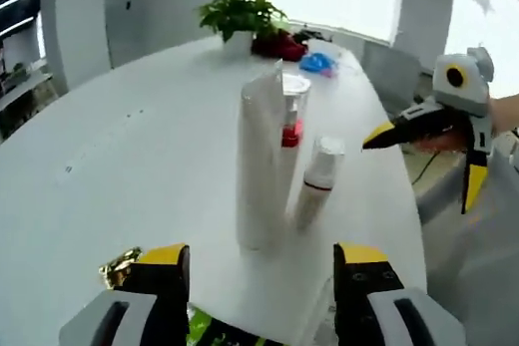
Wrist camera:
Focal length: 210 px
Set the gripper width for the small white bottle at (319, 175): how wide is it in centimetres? Approx. 2.8 centimetres
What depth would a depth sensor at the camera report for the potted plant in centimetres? Approx. 70.2 centimetres
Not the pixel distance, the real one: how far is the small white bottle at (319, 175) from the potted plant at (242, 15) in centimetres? Approx. 78.8 centimetres
